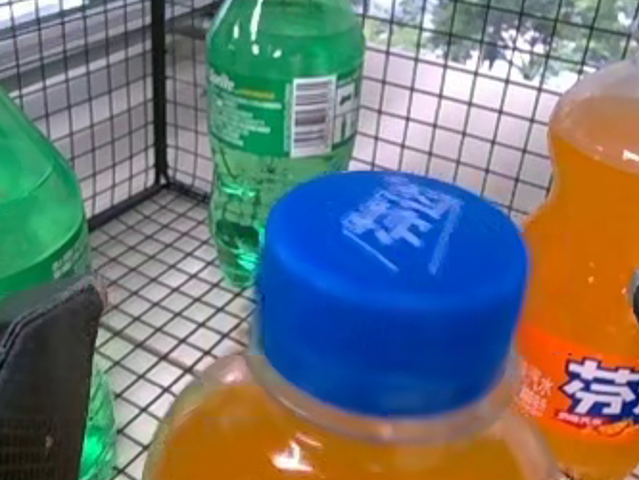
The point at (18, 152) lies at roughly 17.4 cm from the camera.
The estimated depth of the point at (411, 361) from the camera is 7.8 cm.
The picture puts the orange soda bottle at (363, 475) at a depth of 8.6 cm.
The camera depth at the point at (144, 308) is 31.5 cm.
